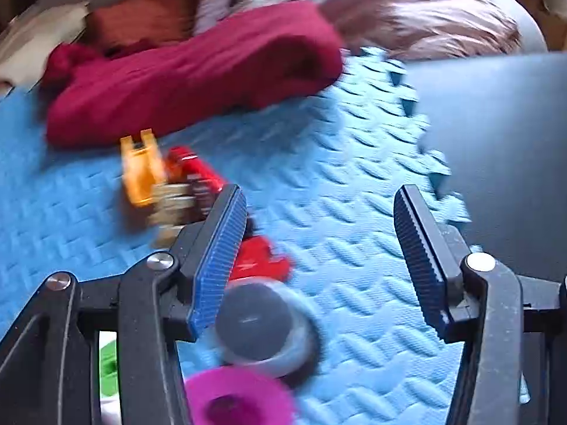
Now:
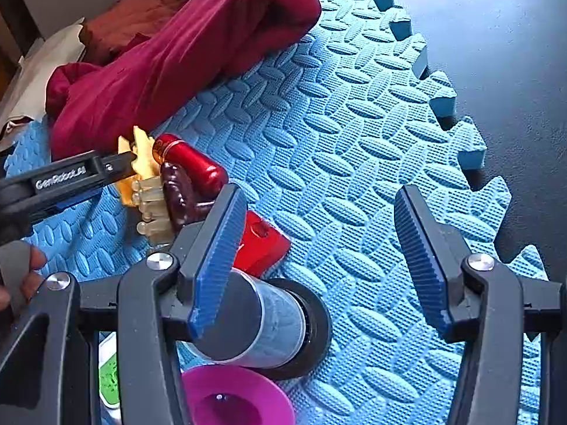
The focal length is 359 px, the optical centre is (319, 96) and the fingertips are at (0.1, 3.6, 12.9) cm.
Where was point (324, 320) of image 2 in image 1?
[317, 342]
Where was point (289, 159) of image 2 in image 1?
[297, 198]
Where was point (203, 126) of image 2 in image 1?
[215, 148]
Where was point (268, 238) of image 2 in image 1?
[272, 263]
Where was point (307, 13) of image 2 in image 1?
[333, 72]
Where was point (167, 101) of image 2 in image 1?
[181, 115]
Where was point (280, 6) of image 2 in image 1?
[313, 60]
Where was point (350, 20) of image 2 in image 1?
[365, 87]
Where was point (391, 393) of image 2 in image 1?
[372, 411]
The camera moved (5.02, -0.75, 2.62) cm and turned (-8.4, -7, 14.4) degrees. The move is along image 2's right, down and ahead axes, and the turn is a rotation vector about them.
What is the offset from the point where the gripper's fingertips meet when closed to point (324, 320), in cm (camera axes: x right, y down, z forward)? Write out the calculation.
In image 1: (317, 342)
Lens distortion: too large to triangulate
Estimated depth ≈ 15.4 cm
Right of the camera ≈ 0.3 cm
Down from the camera ≈ 11.2 cm
From the fingertips = (right, down, depth) - fingertips = (0.3, 11.2, 15.4) - (0.1, 3.6, 12.9) = (0.2, 7.6, 2.5) cm
Between the fingers? no
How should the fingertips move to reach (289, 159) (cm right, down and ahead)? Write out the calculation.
In image 1: (297, 198)
Lens distortion: small
Corrected for the turn = (297, 198) rotated by (8.4, 7, -14.4) degrees = (359, 141)
Parallax in x = 359 - 289 = 70 px
Pixels from centre = 359 - 319 = 40 px
Depth = (focal length · move right - pixels from centre · move ahead) / parallax = (359 · 5.02 - 40 · 2.62) / 70 = (1802.18 - 104.8) / 70 = 1697.38 / 70 = 24.2 cm
Right of the camera = (x - centre x) · depth / focal length = (289 - 319) · 24.2 / 359 = -2.0 cm
Down from the camera = (y - centre y) · depth / focal length = (159 - 96) · 24.2 / 359 = 4.2 cm
From the fingertips = (right, down, depth) - fingertips = (-2.0, 4.2, 24.2) - (0.1, 3.6, 12.9) = (-2.1, 0.6, 11.3) cm
Between the fingers? no
